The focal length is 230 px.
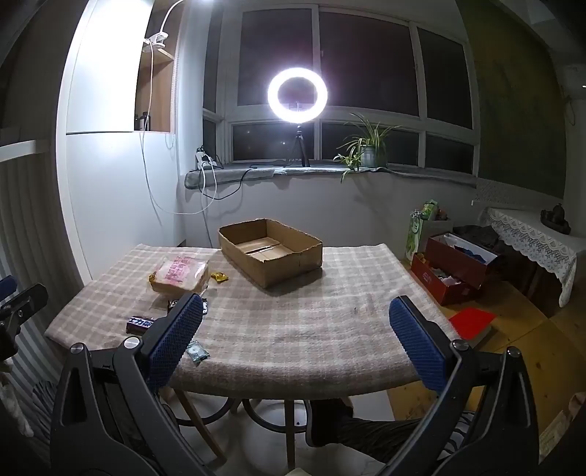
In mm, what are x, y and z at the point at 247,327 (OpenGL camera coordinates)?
(-75, -153, -330)

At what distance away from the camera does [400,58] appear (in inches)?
52.18

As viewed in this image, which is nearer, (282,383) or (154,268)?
(282,383)

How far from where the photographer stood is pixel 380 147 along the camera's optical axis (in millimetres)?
860

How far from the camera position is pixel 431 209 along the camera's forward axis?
89.0 centimetres

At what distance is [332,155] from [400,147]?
0.58m

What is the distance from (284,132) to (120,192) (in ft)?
4.31

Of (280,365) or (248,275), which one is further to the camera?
(248,275)

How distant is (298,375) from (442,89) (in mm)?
2232

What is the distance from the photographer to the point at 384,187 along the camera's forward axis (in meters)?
0.95

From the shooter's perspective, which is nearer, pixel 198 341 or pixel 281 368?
pixel 281 368

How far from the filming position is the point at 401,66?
1351 millimetres

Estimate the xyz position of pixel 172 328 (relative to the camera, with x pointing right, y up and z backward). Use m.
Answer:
(-0.051, -0.041, -0.078)

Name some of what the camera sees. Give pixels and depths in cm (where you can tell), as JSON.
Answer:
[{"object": "table", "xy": [330, 322], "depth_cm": 34.2}, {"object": "empty cardboard box", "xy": [270, 252], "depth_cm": 60.0}, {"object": "ring light", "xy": [297, 93]}, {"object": "green sweet", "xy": [198, 352], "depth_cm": 26.3}, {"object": "plant", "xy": [366, 148], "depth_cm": 86.7}, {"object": "bagged bread loaf", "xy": [180, 275], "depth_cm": 37.2}]

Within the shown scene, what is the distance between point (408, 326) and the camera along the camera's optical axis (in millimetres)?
87

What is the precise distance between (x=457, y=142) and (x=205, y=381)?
7.527 ft

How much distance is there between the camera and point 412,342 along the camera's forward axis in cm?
8.1

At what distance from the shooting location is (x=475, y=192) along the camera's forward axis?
91.6cm
